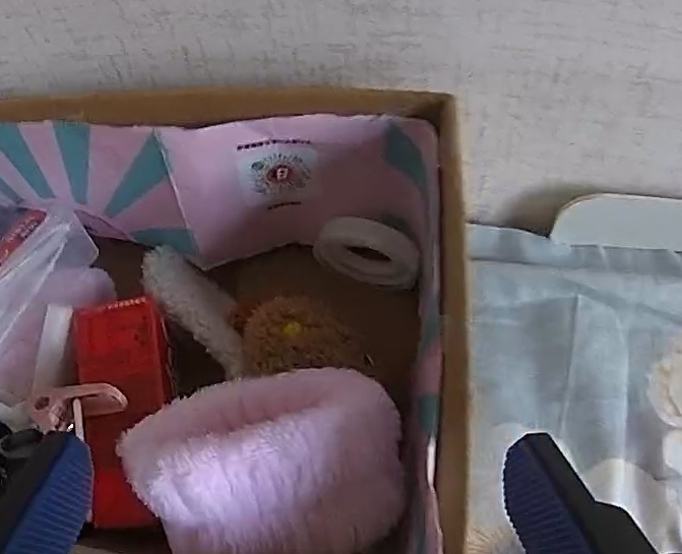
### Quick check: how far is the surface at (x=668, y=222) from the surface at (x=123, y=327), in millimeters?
~229mm

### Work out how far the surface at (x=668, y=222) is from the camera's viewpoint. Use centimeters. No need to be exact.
25cm.

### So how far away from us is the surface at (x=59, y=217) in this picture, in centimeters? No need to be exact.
Close to 23cm.

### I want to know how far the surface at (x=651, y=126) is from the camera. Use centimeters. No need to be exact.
Close to 21cm.

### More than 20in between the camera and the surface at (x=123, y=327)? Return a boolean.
false

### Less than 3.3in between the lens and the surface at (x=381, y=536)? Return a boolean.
false

